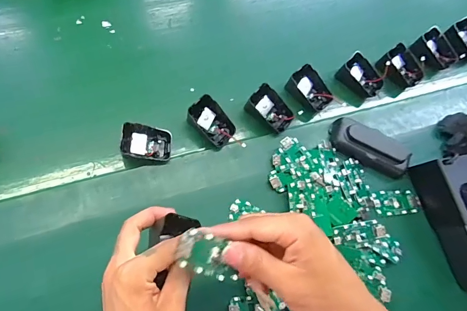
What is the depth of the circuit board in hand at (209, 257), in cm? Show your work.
Edges: (181, 235), (237, 279)
Actual size ≈ 5.8 cm
Size in the image = √((237 - 181)² + (279 - 235)²) = 71 px
Focal length ≈ 330 px
Distance = focal length × actual size / size in the image = 330 × 5.8 / 71 = 27.0 cm
